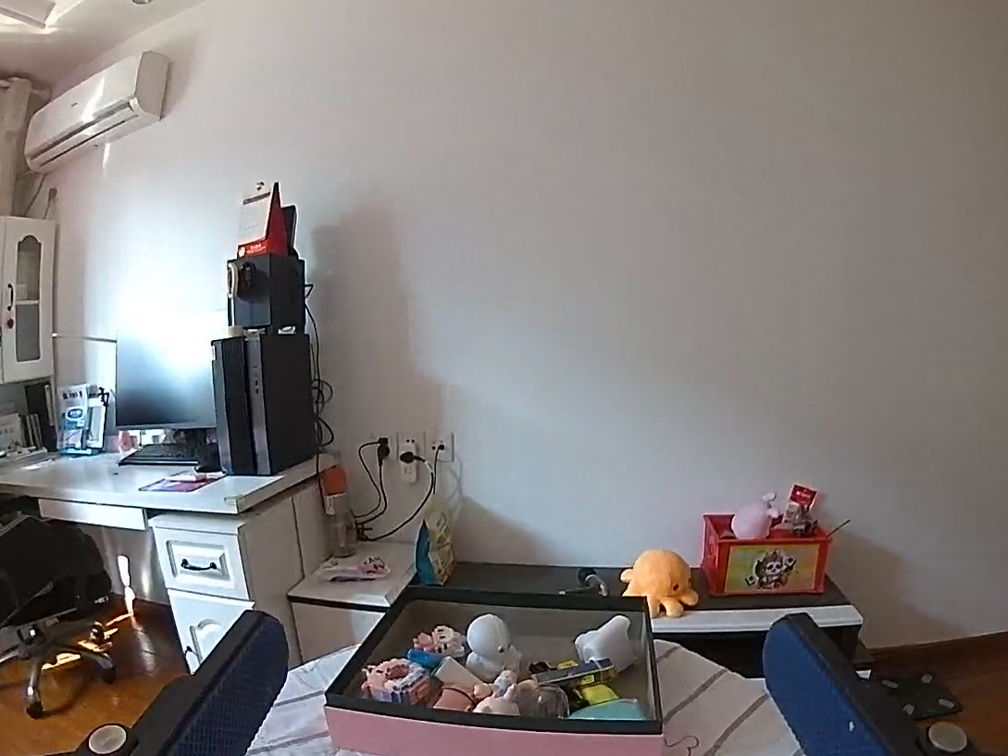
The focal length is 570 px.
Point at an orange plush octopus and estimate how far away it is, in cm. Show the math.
Location: (658, 575)
Edges: (637, 558), (686, 607)
Span in pixels = √((686 - 637)² + (607 - 558)²) = 69 px
Physical span ≈ 17.5 cm
Depth = focal length × physical span / span in pixels = 570 × 17.5 / 69 = 144.6 cm
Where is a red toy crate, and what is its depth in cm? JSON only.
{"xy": [781, 563], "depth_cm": 138.1}
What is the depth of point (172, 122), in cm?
161.5
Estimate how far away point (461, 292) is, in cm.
158.8
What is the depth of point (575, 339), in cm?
157.0
